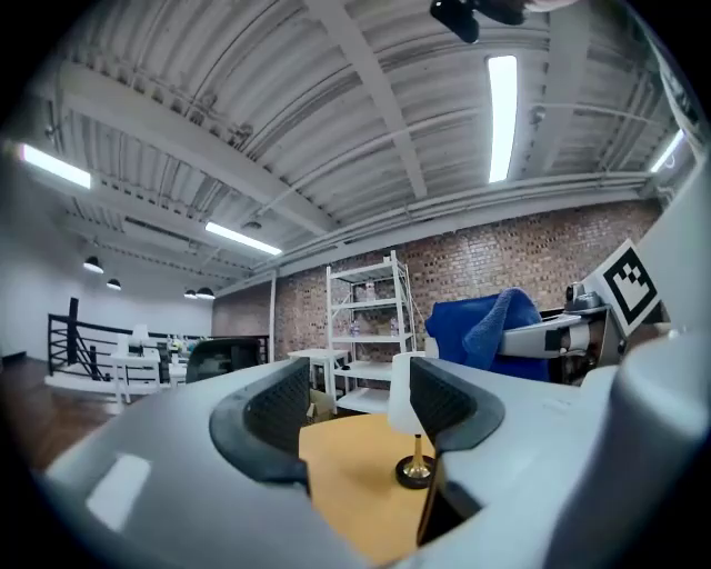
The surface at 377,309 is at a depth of 2.47 metres.
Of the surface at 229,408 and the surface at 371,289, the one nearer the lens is the surface at 229,408.
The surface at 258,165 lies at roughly 1.51 metres from the camera.
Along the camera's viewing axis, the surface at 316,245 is 2.85 metres out.
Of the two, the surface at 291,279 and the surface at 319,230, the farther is the surface at 291,279.
